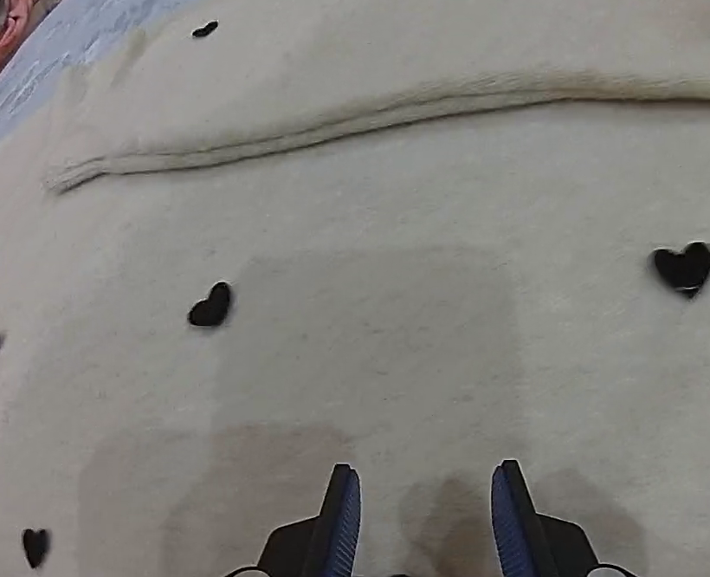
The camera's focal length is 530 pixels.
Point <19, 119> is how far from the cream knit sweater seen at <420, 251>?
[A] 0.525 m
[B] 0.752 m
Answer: [A] 0.525 m
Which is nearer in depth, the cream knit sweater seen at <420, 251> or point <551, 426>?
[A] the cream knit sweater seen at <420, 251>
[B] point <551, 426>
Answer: [B] point <551, 426>
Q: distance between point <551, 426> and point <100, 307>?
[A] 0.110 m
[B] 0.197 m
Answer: [B] 0.197 m
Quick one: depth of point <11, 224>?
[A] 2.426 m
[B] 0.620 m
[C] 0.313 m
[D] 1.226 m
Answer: [C] 0.313 m
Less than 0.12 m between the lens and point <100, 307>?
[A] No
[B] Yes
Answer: [A] No
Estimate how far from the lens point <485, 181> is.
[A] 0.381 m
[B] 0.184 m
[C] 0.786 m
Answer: [B] 0.184 m
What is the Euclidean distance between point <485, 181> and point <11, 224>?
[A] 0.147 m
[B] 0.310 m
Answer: [B] 0.310 m
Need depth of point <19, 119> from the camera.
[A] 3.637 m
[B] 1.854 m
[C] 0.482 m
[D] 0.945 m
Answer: [C] 0.482 m
